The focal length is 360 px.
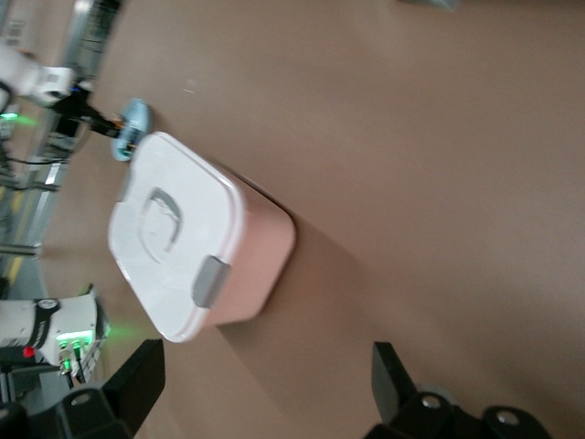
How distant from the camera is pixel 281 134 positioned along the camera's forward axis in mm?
623

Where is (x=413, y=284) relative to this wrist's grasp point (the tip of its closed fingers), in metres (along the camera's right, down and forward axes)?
(0.155, 0.017, 0.264)

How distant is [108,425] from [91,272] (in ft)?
3.654

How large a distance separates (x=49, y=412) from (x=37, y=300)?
103.5 centimetres

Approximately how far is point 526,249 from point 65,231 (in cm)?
140.0

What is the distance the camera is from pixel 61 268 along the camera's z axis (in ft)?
4.016

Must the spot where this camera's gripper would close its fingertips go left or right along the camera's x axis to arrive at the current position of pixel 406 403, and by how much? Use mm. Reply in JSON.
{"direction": "right", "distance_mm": 45}

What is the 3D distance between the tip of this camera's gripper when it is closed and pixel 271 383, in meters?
0.424

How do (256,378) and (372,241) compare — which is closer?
(372,241)

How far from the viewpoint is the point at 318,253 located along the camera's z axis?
52.7 cm

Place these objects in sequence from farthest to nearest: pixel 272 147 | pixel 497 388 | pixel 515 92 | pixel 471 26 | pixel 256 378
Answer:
pixel 272 147, pixel 256 378, pixel 471 26, pixel 515 92, pixel 497 388

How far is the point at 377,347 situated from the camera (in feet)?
0.469

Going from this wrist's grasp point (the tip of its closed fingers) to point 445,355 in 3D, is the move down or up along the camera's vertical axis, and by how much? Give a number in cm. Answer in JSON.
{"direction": "down", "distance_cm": 9.0}

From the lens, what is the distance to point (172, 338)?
46.5 cm

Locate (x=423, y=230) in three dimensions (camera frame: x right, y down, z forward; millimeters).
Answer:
(157, 11, 432)

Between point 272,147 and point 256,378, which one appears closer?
point 256,378

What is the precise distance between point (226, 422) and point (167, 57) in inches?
35.84

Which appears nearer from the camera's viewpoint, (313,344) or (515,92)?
(515,92)

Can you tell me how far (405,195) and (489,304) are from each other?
0.160 metres

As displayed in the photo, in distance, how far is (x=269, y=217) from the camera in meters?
0.492

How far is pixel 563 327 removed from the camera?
0.330 m

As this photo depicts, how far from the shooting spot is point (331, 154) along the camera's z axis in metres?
0.544

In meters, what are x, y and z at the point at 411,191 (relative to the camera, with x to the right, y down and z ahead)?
(0.149, -0.038, 0.450)

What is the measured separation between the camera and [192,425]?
64.2 centimetres

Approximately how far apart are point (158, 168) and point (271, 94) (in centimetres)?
24.9

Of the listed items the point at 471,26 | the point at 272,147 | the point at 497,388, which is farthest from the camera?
the point at 272,147

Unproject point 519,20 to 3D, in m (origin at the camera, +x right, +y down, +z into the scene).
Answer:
(0.258, -0.230, 0.402)
